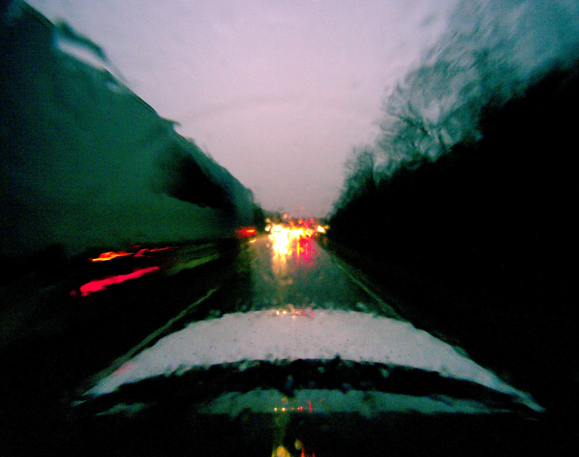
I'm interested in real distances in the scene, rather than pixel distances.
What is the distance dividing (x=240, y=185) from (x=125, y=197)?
7752 mm

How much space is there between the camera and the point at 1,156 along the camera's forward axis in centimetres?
224

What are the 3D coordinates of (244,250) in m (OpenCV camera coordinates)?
(-2.87, 1.35, 12.63)

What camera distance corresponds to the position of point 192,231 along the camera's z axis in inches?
242

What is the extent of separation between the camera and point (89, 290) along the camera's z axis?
3152 mm

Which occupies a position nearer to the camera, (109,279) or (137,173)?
(109,279)

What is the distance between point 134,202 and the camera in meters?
3.98

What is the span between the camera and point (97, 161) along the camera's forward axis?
324 centimetres

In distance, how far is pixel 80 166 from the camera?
3.00 metres

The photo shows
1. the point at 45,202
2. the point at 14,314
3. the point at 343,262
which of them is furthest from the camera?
the point at 343,262

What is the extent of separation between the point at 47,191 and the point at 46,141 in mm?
591

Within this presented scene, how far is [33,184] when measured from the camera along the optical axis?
8.12ft

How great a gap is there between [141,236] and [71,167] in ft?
5.18

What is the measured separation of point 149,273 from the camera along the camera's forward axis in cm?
467

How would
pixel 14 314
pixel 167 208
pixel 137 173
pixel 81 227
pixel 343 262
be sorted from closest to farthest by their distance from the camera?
pixel 14 314 → pixel 81 227 → pixel 137 173 → pixel 167 208 → pixel 343 262

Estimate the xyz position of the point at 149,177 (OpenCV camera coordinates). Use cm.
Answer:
(-290, -100, 437)

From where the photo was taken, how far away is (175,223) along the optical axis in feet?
17.3

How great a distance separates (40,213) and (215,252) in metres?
5.64

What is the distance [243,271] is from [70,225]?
5.71 m

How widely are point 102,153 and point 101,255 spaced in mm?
1542

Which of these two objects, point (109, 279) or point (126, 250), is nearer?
point (109, 279)

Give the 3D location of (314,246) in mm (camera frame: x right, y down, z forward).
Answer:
(6960, 6484, 72974)

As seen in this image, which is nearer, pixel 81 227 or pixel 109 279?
pixel 81 227
